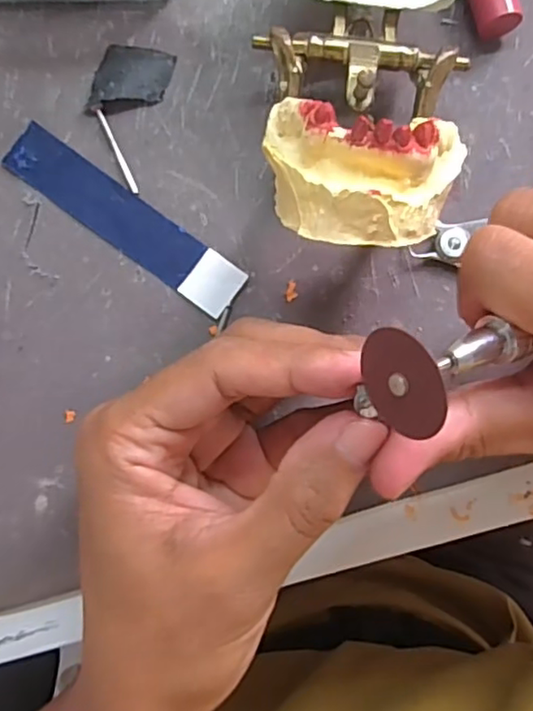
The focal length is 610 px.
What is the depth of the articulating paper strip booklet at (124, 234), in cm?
23.2
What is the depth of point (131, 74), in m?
0.234
